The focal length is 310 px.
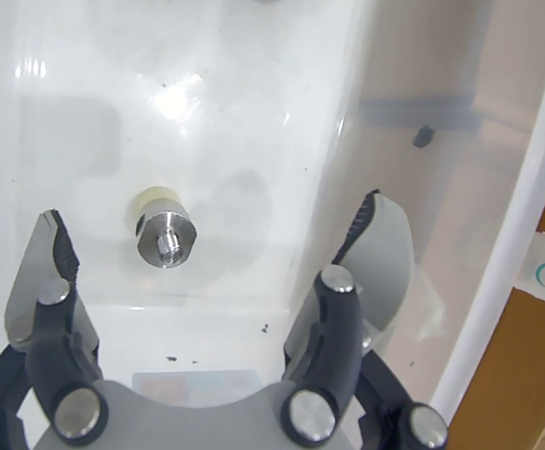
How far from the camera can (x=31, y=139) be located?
0.411ft

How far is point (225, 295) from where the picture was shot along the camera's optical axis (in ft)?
0.65

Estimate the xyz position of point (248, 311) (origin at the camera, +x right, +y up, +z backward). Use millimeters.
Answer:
(-17, -57, -210)

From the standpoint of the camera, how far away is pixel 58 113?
0.13 meters

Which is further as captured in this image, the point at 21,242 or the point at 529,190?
the point at 21,242

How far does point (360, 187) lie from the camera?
0.18m

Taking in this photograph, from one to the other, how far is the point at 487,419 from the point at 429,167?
0.992 feet

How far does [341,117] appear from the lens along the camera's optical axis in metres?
0.19

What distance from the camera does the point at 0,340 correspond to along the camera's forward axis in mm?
151

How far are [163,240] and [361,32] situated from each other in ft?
0.52

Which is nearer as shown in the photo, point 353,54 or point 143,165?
point 143,165

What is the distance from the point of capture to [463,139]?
0.13 m

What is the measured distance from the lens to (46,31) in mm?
114

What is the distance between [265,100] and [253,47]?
0.089ft

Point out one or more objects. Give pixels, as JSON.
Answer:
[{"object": "clear plastic bin", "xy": [542, 155]}]

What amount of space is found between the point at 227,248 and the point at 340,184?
0.08 m

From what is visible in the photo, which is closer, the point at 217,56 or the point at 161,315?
the point at 217,56

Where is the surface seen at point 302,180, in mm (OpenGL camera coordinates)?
(16, 26, -193)
